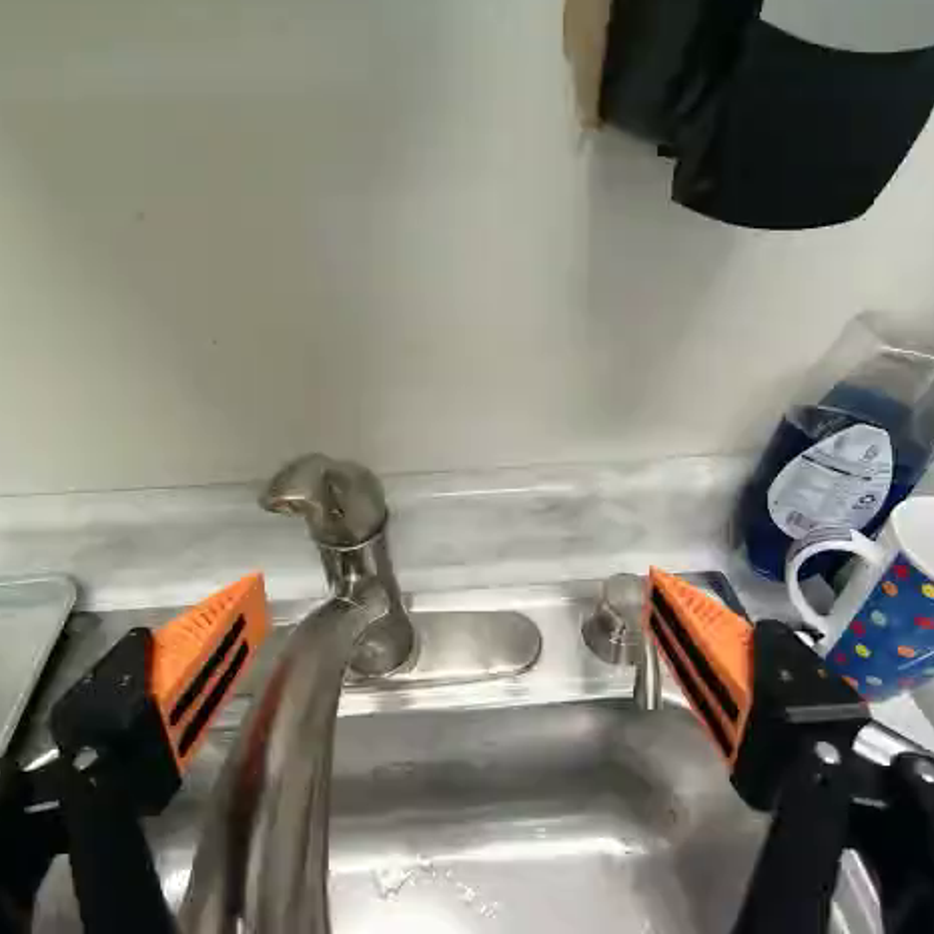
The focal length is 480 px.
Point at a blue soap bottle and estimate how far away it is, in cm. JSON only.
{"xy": [876, 407], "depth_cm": 29.3}
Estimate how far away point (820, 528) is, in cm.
33.5
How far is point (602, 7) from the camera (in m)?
0.214
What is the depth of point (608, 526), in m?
0.428
